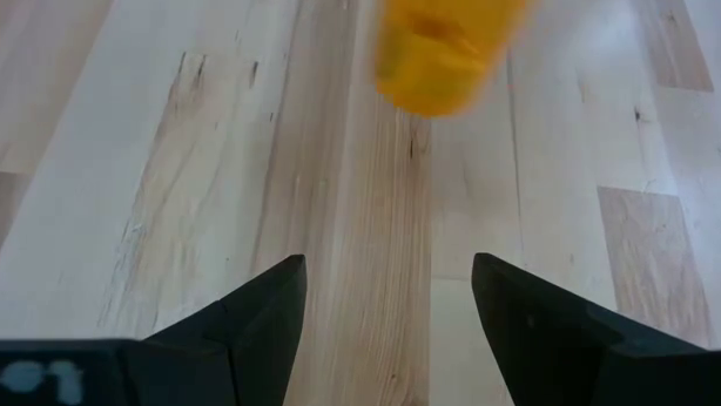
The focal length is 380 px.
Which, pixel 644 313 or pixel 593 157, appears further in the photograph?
pixel 593 157

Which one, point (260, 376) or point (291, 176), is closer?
point (260, 376)

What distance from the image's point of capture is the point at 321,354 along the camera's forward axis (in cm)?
14.7

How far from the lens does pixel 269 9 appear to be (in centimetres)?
20.9

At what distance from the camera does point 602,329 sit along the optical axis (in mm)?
62

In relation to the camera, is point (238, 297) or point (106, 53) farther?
point (106, 53)

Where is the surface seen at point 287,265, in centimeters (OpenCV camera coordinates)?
(-1.9, 1.6, 9.7)

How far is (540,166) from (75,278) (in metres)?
0.214

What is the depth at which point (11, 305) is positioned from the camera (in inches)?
5.45

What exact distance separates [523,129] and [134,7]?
8.45 inches

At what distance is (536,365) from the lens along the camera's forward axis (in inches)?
2.90

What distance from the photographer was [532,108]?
20.7 centimetres

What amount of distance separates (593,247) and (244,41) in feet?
0.664

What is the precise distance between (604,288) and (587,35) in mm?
159

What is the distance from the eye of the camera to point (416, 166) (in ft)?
0.605

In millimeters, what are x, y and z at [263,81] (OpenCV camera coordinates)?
(-49, -61, 191)

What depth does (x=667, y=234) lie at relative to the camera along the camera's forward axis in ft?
0.618

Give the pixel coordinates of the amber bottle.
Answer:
(443, 46)
